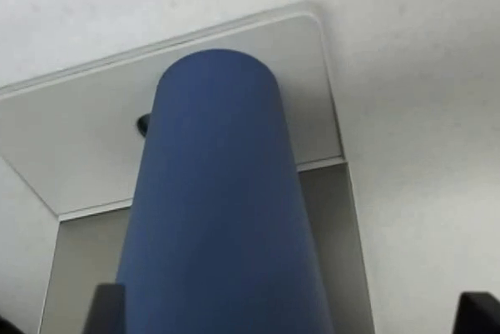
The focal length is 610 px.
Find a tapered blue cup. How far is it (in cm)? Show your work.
Pixel: (225, 221)
Edge pixels: (117, 270), (310, 228)
Span in the image = sqrt((310 - 117)**2 + (270 - 228)**2) = 198 px
Real span ~ 7.4 cm
Distance = focal length * real span / span in the image = 610 * 7.4 / 198 = 22.8 cm
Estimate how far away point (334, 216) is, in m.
0.312
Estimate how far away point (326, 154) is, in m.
0.324
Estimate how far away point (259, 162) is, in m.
0.233
